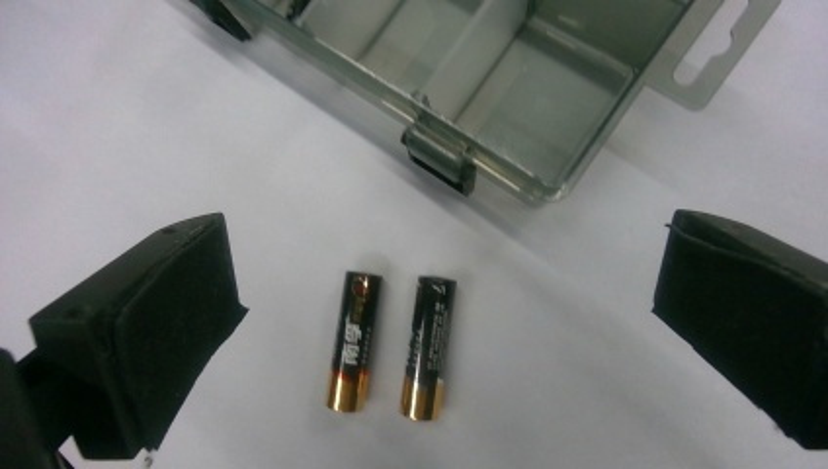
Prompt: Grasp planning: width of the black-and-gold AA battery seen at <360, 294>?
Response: 1.2 centimetres.

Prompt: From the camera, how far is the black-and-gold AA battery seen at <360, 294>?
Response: 15.0 centimetres.

